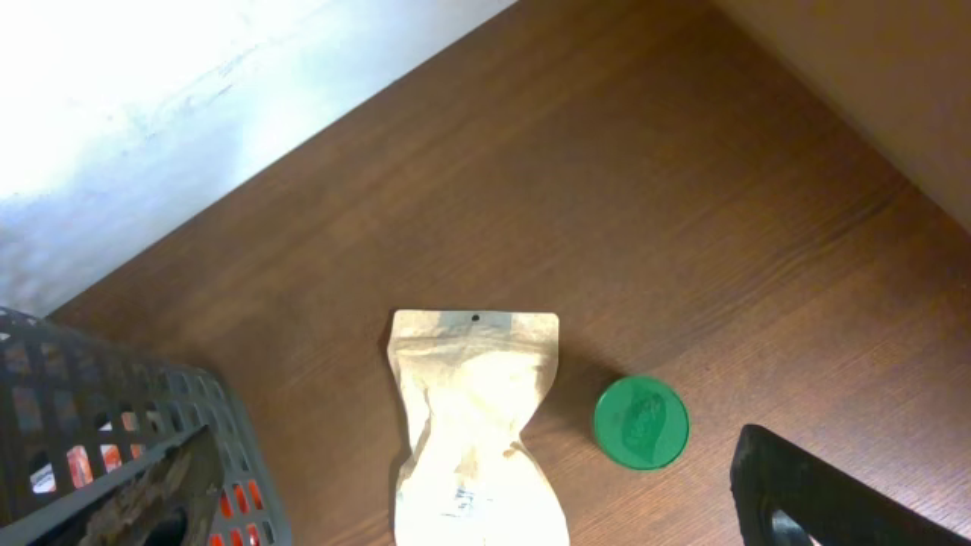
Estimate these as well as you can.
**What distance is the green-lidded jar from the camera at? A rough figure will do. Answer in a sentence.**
The green-lidded jar sits 14 inches from the camera.

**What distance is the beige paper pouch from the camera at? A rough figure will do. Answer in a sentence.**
The beige paper pouch sits 17 inches from the camera.

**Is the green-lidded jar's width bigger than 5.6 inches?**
no

